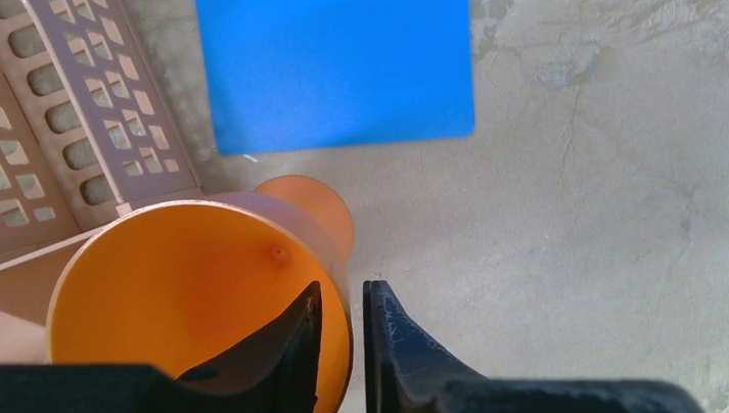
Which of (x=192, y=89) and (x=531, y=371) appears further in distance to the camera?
(x=531, y=371)

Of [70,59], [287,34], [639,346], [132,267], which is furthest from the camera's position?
[639,346]

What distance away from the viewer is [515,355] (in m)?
0.29

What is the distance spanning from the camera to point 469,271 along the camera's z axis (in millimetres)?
285

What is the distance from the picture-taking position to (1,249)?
0.22 m

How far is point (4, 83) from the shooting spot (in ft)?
0.86

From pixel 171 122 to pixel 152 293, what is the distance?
147mm

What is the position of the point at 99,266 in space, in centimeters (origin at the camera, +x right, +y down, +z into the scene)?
(-7.6, 1.7, 12.6)

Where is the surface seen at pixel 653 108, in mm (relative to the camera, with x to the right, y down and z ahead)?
(181, -61, 270)

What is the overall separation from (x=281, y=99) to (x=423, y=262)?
135 mm

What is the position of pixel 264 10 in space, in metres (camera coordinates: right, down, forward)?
(-0.058, -0.114, 0.259)

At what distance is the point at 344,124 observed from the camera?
0.27 meters

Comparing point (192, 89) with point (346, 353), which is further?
point (192, 89)

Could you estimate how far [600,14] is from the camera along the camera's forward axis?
0.26 meters

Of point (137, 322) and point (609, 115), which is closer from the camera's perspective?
point (137, 322)

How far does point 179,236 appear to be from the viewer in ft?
0.51

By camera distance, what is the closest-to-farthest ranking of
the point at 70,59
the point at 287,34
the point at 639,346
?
1. the point at 70,59
2. the point at 287,34
3. the point at 639,346

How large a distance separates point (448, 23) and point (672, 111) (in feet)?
0.50

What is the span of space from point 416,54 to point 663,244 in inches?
7.97

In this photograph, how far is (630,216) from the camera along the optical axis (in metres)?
0.28

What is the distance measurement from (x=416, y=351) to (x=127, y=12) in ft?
0.90

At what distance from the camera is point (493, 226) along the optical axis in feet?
0.92

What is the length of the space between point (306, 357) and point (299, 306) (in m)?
0.02
